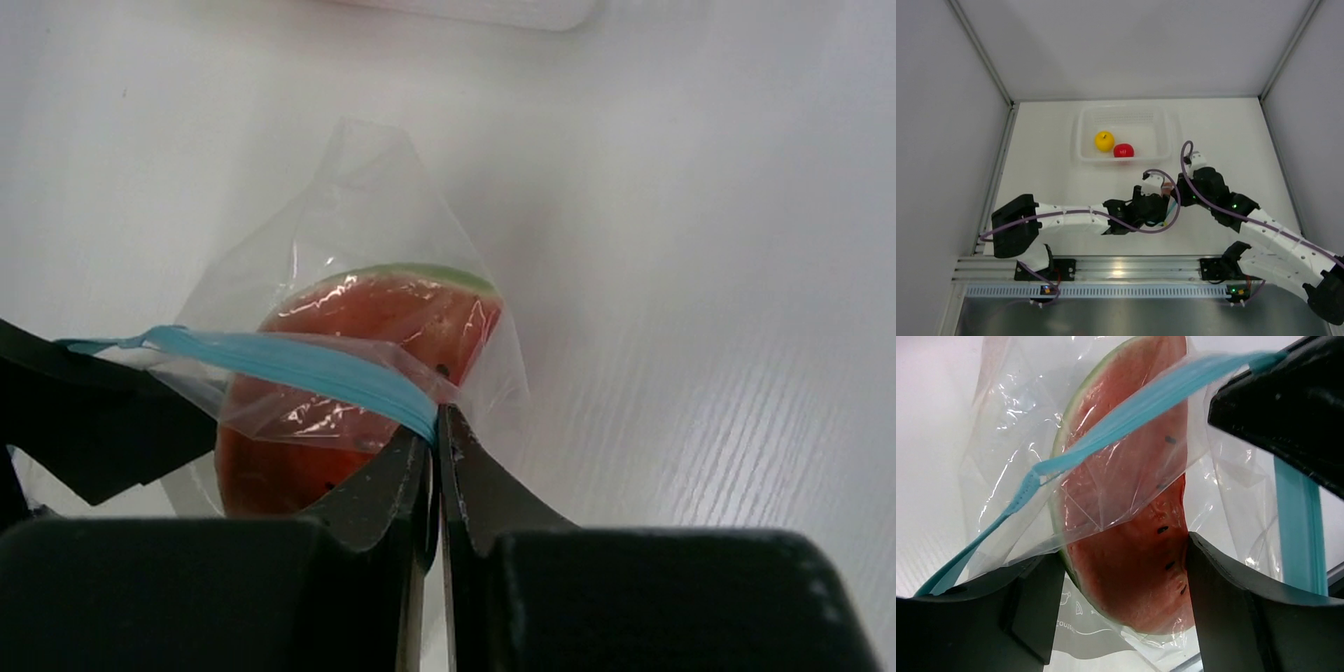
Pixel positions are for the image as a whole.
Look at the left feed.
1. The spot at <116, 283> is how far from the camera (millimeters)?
approx. 343 mm
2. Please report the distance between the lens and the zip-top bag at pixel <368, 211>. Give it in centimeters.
approx. 29.3 cm
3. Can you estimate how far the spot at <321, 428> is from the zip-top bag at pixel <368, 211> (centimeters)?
approx. 15.2 cm
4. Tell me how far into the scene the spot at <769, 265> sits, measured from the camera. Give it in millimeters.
approx. 238 mm
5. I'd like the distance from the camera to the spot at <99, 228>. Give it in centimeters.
approx. 34.9 cm
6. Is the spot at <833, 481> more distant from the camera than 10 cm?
yes
